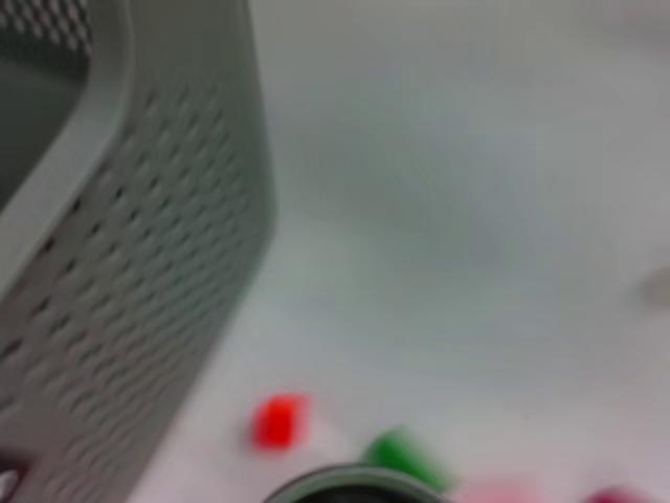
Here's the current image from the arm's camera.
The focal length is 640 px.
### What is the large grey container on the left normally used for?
It is normally used for holding or storing things.

### The bin wall seen at (127, 263): more than 40 cm from the lens or not?
no

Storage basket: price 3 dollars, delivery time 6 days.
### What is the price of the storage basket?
3 dollars.

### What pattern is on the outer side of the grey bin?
It has rows of small holes or dimples.

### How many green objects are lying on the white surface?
One.

